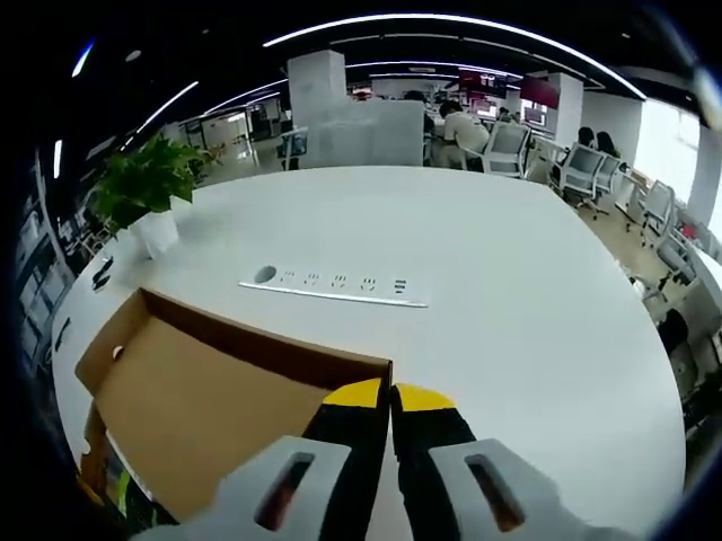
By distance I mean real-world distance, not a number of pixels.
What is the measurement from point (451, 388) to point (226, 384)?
8.10 inches

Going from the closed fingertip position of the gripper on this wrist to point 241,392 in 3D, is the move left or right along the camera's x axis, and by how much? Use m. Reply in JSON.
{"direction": "left", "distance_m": 0.115}

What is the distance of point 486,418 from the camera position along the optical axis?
18.1 cm

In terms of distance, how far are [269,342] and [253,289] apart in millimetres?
232

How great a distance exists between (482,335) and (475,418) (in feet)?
0.336

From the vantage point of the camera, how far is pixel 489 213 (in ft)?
1.597

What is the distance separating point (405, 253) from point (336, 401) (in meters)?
0.315

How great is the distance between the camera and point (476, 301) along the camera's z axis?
0.296 metres

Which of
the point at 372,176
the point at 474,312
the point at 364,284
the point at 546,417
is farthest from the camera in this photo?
the point at 372,176

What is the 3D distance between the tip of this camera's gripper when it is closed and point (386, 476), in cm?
11.7

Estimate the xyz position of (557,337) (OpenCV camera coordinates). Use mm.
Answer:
(230, 82, 237)

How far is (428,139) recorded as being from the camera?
240.7 centimetres

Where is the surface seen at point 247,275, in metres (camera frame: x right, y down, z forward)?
(-0.222, 0.002, 0.356)

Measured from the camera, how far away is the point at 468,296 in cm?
30.3

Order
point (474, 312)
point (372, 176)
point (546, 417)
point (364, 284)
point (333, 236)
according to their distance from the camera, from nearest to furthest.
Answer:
1. point (546, 417)
2. point (474, 312)
3. point (364, 284)
4. point (333, 236)
5. point (372, 176)

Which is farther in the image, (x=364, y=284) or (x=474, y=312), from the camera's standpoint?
(x=364, y=284)

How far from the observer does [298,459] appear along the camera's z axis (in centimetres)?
5.2

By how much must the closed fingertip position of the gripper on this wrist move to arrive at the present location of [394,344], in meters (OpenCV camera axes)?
(0.004, 0.022, 0.128)

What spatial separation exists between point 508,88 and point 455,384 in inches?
134.01

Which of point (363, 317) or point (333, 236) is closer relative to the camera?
point (363, 317)

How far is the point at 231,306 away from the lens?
30.5cm

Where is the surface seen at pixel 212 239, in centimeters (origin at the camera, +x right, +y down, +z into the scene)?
(-40.4, -8.5, 46.7)

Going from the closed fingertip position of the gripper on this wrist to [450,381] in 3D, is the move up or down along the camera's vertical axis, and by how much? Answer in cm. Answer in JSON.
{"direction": "down", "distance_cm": 5.3}

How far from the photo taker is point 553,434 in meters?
0.149

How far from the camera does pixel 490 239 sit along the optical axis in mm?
406

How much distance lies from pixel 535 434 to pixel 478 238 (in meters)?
0.340
